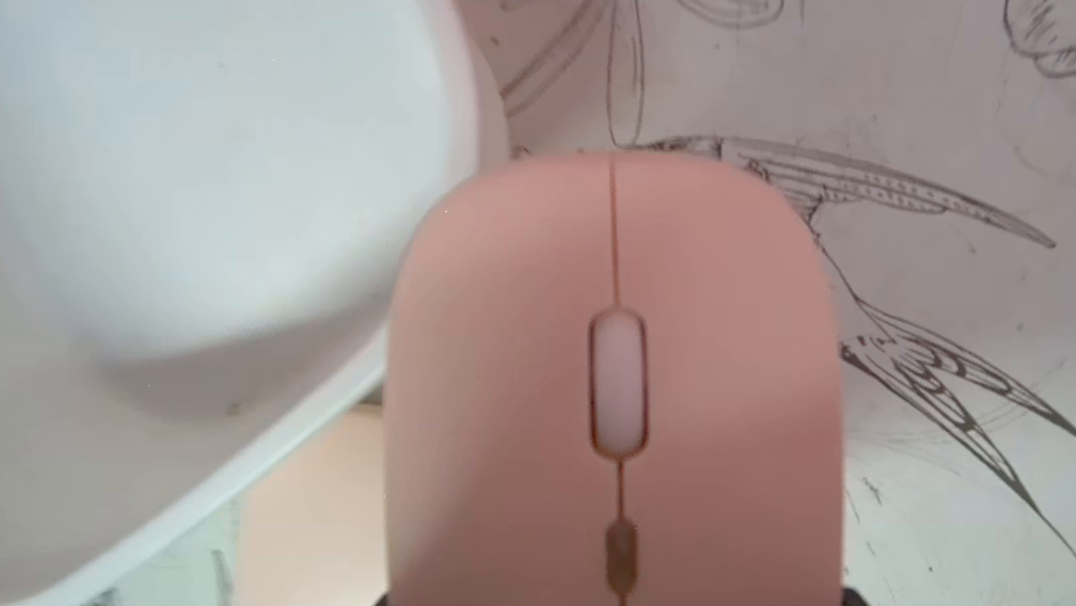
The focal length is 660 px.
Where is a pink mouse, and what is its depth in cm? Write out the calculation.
Position in the image: (617, 405)
Endpoints: (387, 504), (842, 504)
Size in pixels = 842 − 387 = 455 px
Real size ≈ 5.6 cm
Distance = focal length × real size ÷ size in pixels = 660 × 5.6 ÷ 455 = 8.1 cm
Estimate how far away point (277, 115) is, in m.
0.169
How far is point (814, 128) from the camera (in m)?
0.165
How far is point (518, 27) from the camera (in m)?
0.167
